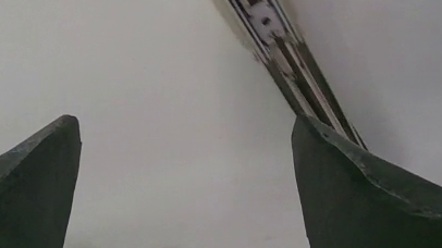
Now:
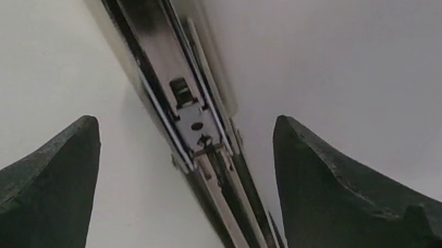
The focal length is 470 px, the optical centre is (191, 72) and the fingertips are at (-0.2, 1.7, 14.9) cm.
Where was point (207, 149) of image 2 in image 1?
[278, 41]
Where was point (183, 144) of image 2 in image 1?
[259, 37]
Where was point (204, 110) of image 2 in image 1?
[269, 7]
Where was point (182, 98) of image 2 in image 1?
out of view
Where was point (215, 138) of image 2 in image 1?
[281, 31]
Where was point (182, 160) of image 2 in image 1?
[261, 51]
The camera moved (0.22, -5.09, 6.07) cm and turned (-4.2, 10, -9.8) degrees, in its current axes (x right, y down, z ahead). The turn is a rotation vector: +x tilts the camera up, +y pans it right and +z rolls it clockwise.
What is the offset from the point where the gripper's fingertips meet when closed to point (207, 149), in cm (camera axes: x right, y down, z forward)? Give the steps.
Match in image 1: (278, 41)
Lens distortion: small
Without the rotation = (278, 41) rotated by (4.2, -10, 9.8) degrees = (203, 15)
Parallax in y = 15 − 149 = -134 px
Pixels from centre = 15 − 72 = -57 px
Depth = (focal length × move down − pixels from centre × move ahead) / parallax = (470 × (-5.09) − (-57) × 6.07) / (-134) = (-2392.3 − (-345.99)) / (-134) = -2046.31 / (-134) = 15.3 cm
Right of the camera = (x − centre x) × depth / focal length = (207 − 191) × 15.3 / 470 = 0.5 cm
Down from the camera = (y − centre y) × depth / focal length = (149 − 72) × 15.3 / 470 = 2.5 cm
From the fingertips = (right, down, depth) − fingertips = (0.5, 2.5, 15.3) − (-0.2, 1.7, 14.9) = (0.7, 0.8, 0.4) cm
Would closing now pinch that exact spot? yes
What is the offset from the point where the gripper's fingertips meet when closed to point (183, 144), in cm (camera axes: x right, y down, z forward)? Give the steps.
Match in image 1: (259, 37)
Lens distortion: small
Without the rotation = (259, 37) rotated by (4.2, -10, 9.8) degrees = (185, 8)
Parallax in y = 8 − 144 = -136 px
Pixels from centre = 8 − 72 = -64 px
Depth = (focal length × move down − pixels from centre × move ahead) / parallax = (470 × (-5.09) − (-64) × 6.07) / (-136) = (-2392.3 − (-388.48)) / (-136) = -2003.82 / (-136) = 14.7 cm
Right of the camera = (x − centre x) × depth / focal length = (183 − 191) × 14.7 / 470 = -0.3 cm
Down from the camera = (y − centre y) × depth / focal length = (144 − 72) × 14.7 / 470 = 2.3 cm
From the fingertips = (right, down, depth) − fingertips = (-0.3, 2.3, 14.7) − (-0.2, 1.7, 14.9) = (-0.1, 0.6, -0.2) cm
Would closing now pinch that exact spot? yes
